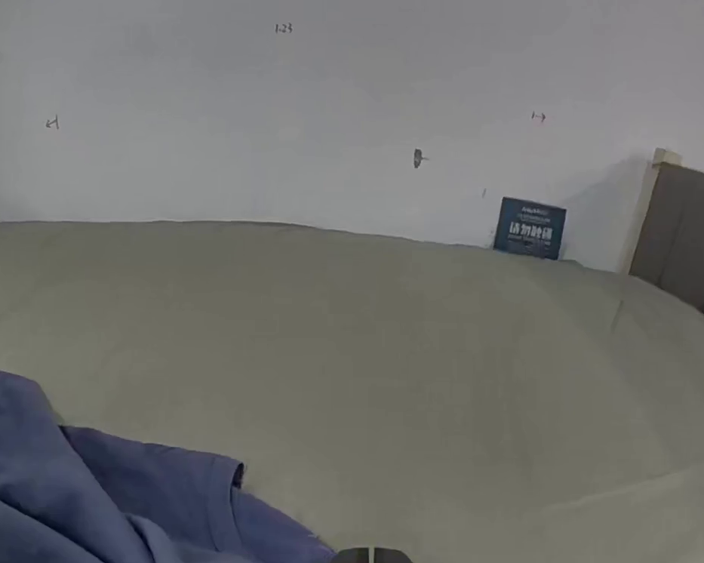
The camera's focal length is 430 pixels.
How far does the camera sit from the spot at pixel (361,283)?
0.672 m
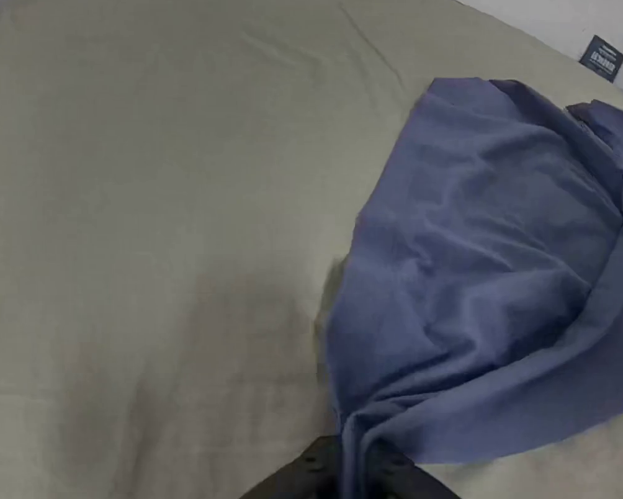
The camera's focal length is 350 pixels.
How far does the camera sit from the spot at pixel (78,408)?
0.118 m
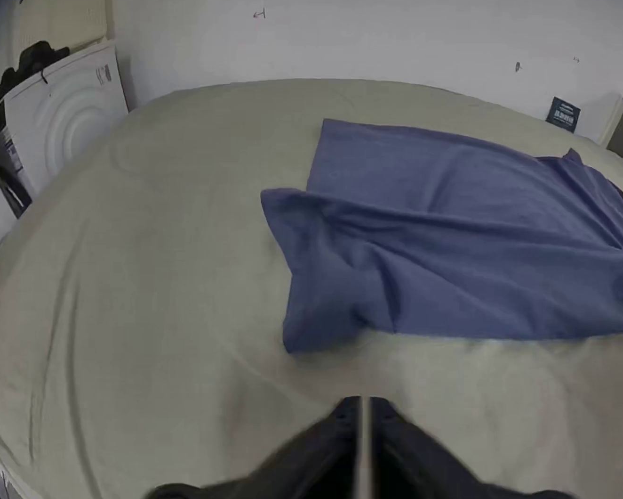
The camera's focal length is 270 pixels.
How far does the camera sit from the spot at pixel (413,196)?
0.266 m
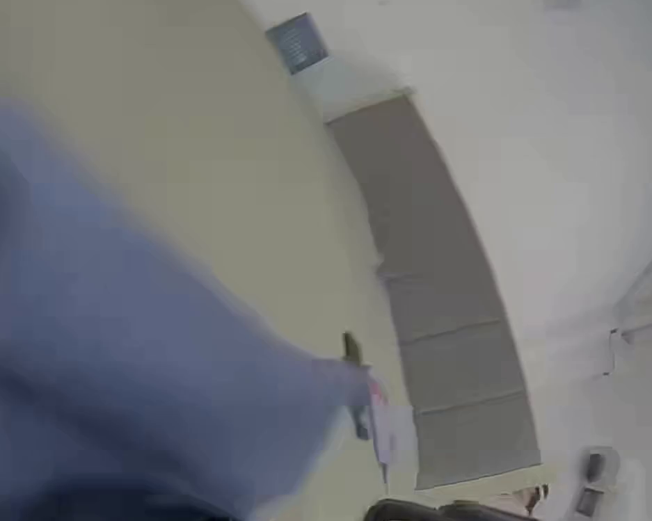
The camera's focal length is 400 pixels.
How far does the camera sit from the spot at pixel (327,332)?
0.453 m
